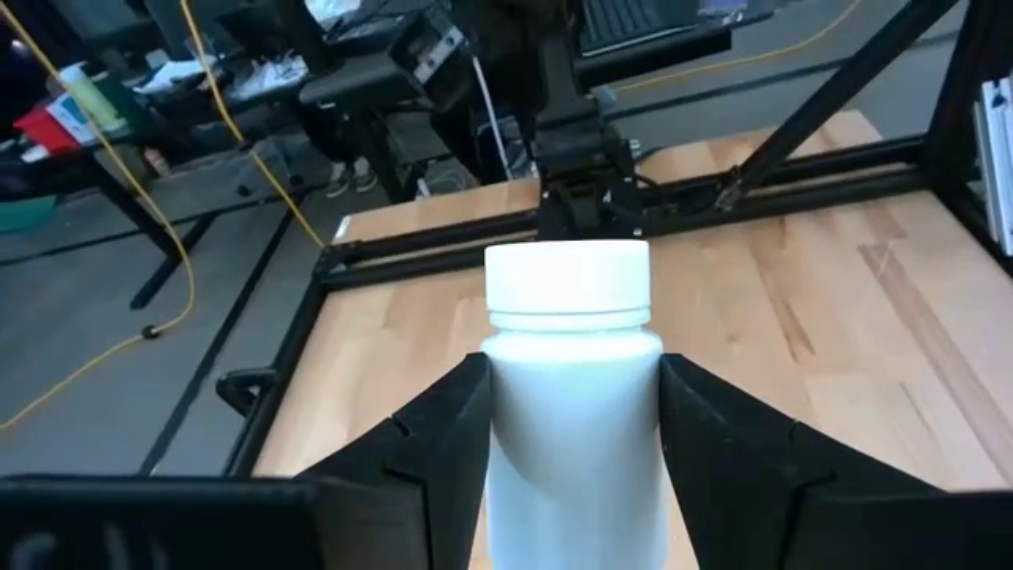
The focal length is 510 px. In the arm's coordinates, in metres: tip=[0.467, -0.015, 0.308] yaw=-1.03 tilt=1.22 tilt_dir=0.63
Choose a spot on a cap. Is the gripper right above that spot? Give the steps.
Cap: at (565, 277)
Where the gripper would land: (558, 380)
Error right in the image ≈ 0.007 m
Error up in the image ≈ 0.008 m
Image right, in the arm's axes = (cos(yaw), sin(yaw)) = (cos(-1.03), sin(-1.03)) = (0.515, -0.857)
Image up, in the arm's axes = (-sin(yaw), cos(yaw)) = (0.857, 0.515)
Move = error right × image right + error up × image up = 0.007 × (0.515, -0.857) + 0.008 × (0.857, 0.515) = (0.010, -0.002) m
Goal = tip + move = (0.467, -0.015) + (0.010, -0.002) = (0.477, -0.017) m
Length of the move = √(0.010² + (-0.002)²) = 0.010 m
Lined up (within 0.02 m)? 0.010 < 0.02, so yes
